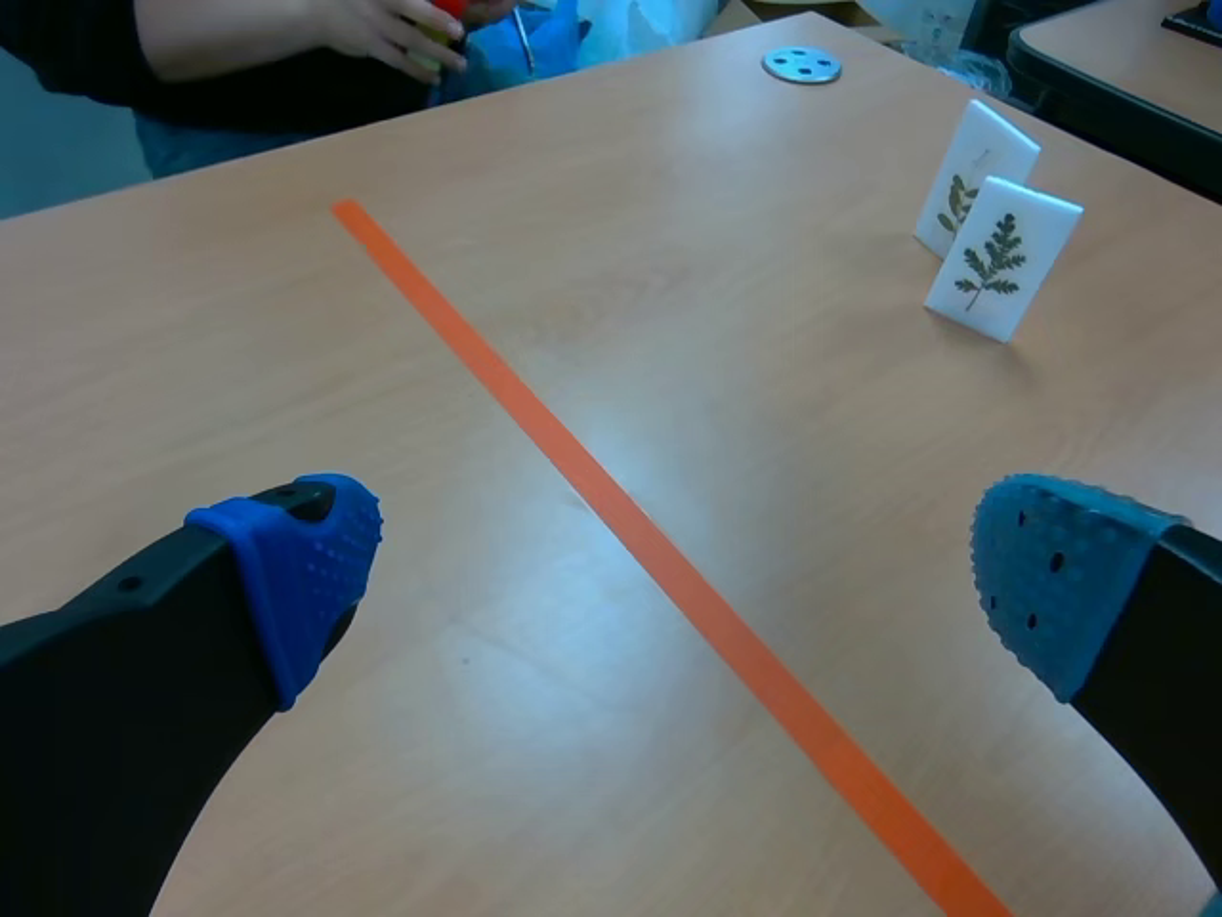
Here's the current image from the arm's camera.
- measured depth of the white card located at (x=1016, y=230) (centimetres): 42.8
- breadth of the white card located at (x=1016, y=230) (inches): 2.2
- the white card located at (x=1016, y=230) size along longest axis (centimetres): 8.3
